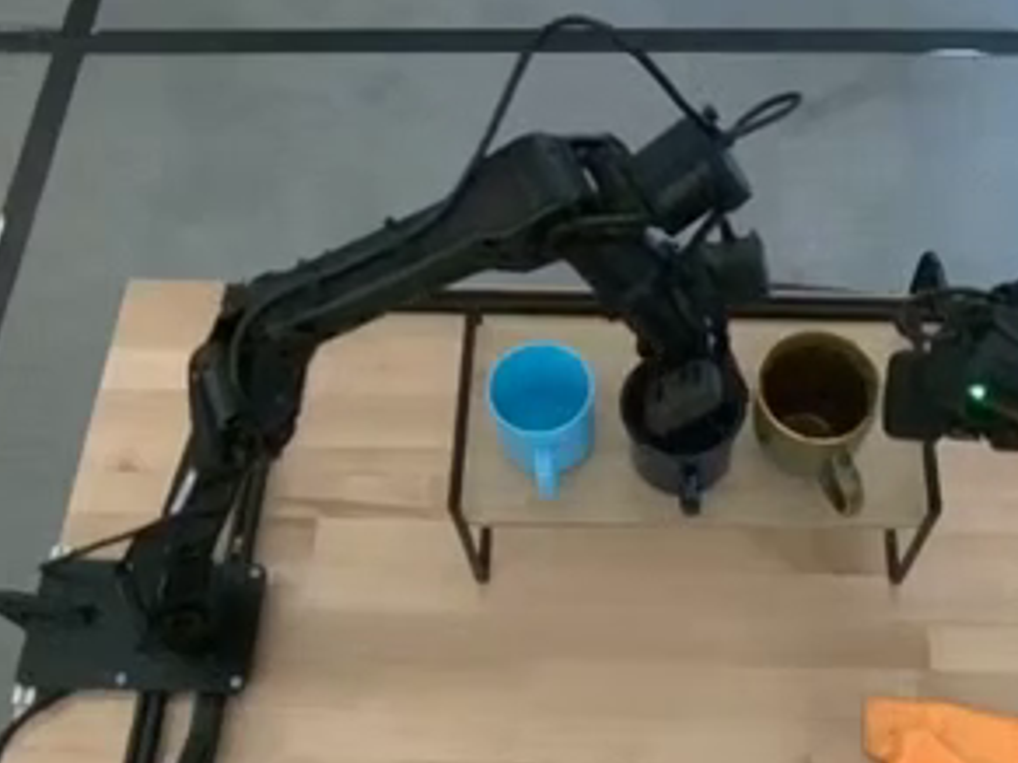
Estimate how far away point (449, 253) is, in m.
0.689
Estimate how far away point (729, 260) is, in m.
0.775
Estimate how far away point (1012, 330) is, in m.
0.657
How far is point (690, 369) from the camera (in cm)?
75.9
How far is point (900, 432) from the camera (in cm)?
78.3
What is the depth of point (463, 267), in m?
0.706
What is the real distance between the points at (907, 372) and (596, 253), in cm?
23.0
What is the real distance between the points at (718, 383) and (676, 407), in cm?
3.6
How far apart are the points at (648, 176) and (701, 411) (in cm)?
15.7
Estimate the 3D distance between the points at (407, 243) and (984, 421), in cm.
41.7
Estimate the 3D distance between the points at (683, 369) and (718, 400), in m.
0.033
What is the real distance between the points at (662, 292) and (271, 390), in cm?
26.8
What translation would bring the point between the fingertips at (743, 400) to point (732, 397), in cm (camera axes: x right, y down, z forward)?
-0.9, -0.2, -1.3
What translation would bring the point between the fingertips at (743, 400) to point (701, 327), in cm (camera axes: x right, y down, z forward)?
-3.6, -4.5, -8.9
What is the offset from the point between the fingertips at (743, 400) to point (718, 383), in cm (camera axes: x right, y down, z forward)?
-2.4, -0.4, -10.7
